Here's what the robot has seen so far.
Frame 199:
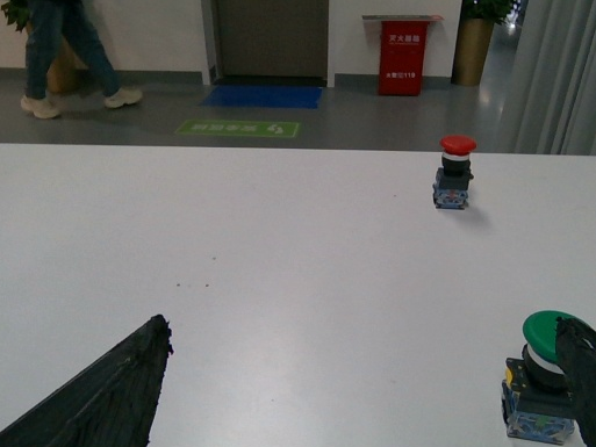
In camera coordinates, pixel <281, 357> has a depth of 32.7cm.
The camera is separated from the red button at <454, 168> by 48.3cm.
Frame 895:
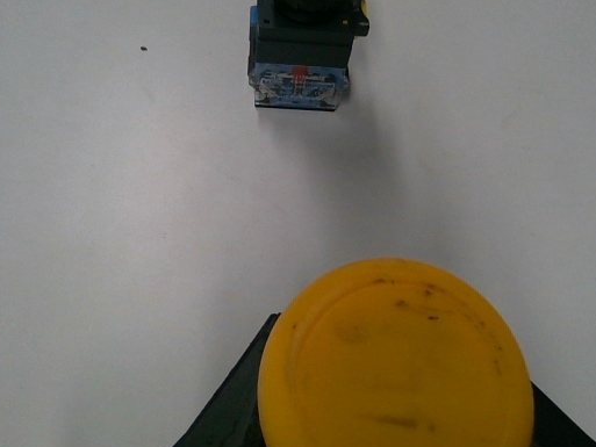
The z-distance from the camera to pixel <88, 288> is 14.3cm.
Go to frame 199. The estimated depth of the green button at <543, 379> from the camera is 23.9cm.
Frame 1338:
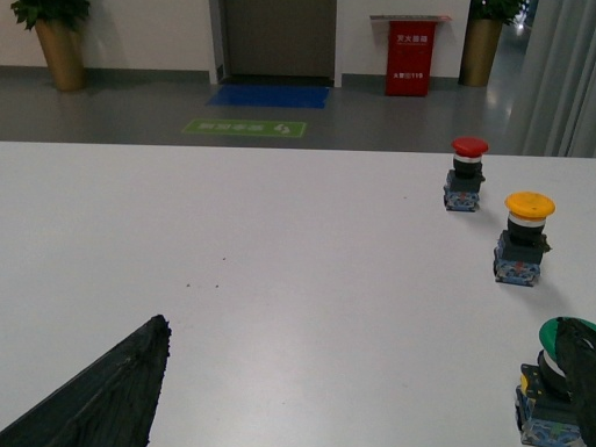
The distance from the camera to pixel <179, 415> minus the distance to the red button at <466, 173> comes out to -19.3cm.
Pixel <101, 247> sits 45.3cm from the camera.
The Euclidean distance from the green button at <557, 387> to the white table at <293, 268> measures 23.4cm.
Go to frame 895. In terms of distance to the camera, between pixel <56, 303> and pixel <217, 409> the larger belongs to pixel <56, 303>.
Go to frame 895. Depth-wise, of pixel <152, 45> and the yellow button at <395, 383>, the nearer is the yellow button at <395, 383>.
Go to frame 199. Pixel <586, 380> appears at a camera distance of 8.7cm.
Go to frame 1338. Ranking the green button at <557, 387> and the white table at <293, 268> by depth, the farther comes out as the white table.
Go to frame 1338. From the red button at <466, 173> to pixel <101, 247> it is 37.5cm.
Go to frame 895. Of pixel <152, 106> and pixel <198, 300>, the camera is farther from pixel <152, 106>.
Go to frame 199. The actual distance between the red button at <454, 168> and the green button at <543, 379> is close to 28.4cm.
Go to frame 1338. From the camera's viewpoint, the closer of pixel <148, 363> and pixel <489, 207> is pixel <148, 363>.
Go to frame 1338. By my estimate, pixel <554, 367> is 23.3cm from the camera.
